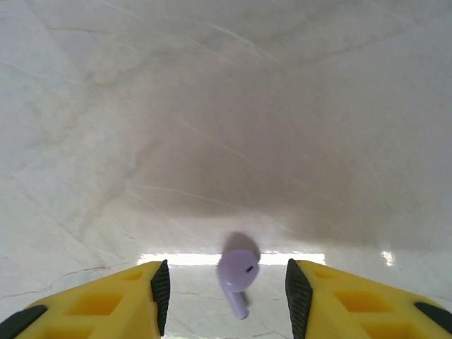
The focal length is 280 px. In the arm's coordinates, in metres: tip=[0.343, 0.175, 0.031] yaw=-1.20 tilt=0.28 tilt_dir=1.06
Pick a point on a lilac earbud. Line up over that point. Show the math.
Lilac earbud: at (237, 268)
Going straight down, the gripper lands at: (234, 249)
Error right in the image ≈ 0.002 m
Error up in the image ≈ -0.006 m
Image right, in the arm's axes = (cos(yaw), sin(yaw)) = (cos(-1.20), sin(-1.20)) = (0.362, -0.932)
Image up, in the arm's axes = (-sin(yaw), cos(yaw)) = (0.932, 0.362)
Move = error right × image right + error up × image up = 0.002 × (0.362, -0.932) + (-0.006) × (0.932, 0.362) = (-0.005, -0.004) m
Target = tip + move = (0.343, 0.175) + (-0.005, -0.004) = (0.338, 0.171) m
Length of the move = √((-0.005)² + (-0.004)²) = 0.006 m
Already lined up (within 0.02 m)? 0.006 < 0.02, so yes
